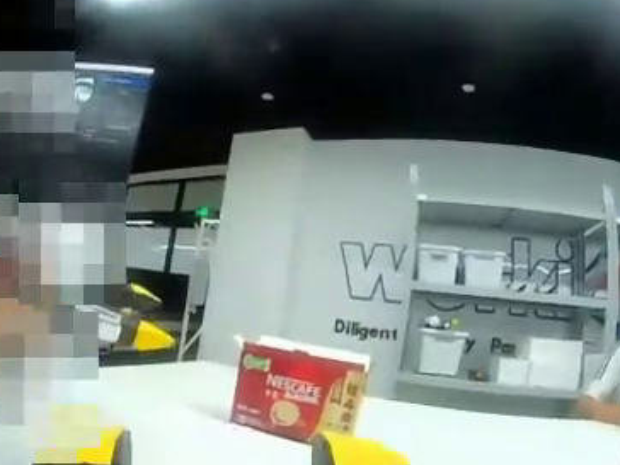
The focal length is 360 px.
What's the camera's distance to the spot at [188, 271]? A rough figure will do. 390 centimeters
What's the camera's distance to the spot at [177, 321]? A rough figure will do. 278 centimeters
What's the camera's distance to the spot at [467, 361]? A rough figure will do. 250 centimeters
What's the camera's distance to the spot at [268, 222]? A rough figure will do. 304 centimeters
